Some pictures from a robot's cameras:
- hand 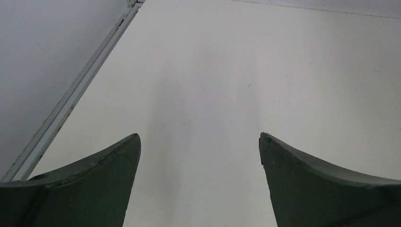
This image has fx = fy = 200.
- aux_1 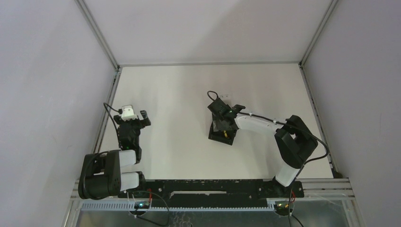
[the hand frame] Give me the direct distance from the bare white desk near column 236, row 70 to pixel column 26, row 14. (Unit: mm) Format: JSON {"value_mm": 300}
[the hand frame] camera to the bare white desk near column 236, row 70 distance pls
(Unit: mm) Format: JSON {"value_mm": 328}
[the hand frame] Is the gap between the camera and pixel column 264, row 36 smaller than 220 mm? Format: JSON {"value": false}
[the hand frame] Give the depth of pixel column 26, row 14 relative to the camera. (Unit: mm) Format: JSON {"value_mm": 264}
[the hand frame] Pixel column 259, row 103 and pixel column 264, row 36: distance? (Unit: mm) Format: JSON {"value_mm": 161}
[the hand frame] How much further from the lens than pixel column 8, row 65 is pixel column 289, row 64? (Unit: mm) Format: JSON {"value_mm": 87}
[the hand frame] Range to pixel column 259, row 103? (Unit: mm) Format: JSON {"value_mm": 291}
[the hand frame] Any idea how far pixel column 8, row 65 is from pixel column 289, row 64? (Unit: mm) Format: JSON {"value_mm": 400}
